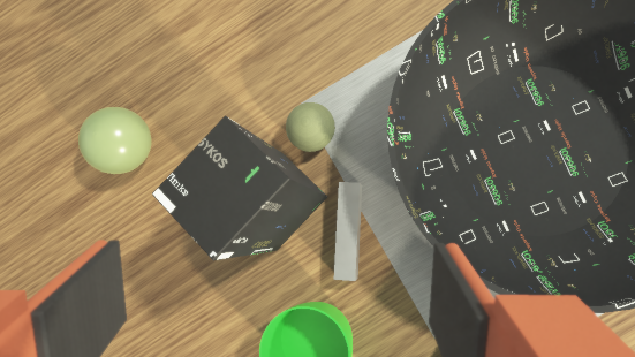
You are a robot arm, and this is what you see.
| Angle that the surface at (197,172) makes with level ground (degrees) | 0 |
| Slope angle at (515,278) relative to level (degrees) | 64 |
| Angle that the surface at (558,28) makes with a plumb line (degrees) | 41 |
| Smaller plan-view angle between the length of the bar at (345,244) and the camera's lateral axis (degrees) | 87 |
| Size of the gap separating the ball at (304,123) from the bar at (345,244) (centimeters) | 3.1 |
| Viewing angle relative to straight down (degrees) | 12 |
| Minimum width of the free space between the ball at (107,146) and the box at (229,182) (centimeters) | 8.2 |
